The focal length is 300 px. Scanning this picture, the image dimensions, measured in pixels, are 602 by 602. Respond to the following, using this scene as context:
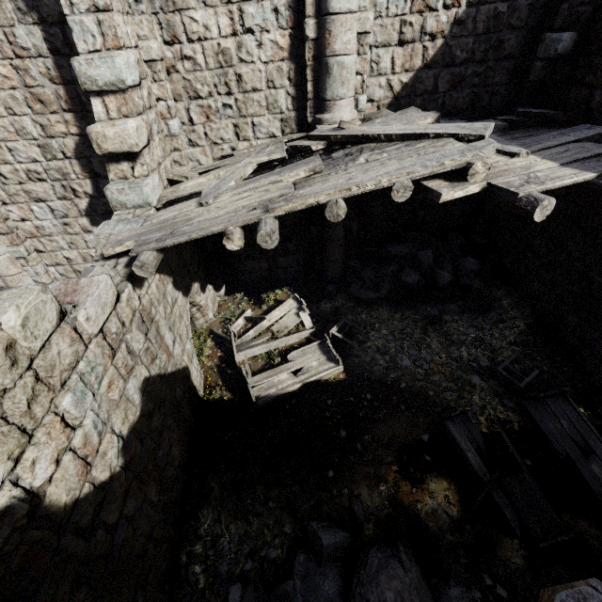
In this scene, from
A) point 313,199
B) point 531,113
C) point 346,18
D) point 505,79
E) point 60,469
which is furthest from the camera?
point 505,79

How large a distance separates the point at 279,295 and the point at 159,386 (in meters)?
4.95

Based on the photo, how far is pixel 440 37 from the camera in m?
6.40

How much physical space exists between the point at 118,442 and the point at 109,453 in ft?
0.72

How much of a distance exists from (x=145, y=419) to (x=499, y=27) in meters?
10.3

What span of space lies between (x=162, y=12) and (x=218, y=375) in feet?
25.7

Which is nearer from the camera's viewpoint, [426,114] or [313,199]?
[313,199]

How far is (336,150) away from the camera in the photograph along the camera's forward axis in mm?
5590

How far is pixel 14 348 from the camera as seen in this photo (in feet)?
8.81

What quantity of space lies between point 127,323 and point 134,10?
5829mm

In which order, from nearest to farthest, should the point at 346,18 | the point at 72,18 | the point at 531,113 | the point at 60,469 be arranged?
the point at 60,469 → the point at 72,18 → the point at 346,18 → the point at 531,113

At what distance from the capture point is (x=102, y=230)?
5.21 metres

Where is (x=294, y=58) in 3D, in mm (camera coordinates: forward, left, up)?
(6441, 131, 5183)

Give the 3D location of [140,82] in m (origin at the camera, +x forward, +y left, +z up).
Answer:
(5.67, 3.02, 4.12)

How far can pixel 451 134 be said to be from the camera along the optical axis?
4.57 m

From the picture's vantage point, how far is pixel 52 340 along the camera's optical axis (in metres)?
3.12

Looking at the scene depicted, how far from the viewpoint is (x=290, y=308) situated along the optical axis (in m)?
8.66

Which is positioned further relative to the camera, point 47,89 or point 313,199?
point 47,89

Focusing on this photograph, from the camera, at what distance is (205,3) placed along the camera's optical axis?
5.81 meters

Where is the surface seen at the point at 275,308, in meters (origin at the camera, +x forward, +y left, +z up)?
(9.17, 0.79, -0.24)

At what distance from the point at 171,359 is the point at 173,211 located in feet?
9.38

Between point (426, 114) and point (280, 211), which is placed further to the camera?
point (426, 114)

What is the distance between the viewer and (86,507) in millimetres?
3305
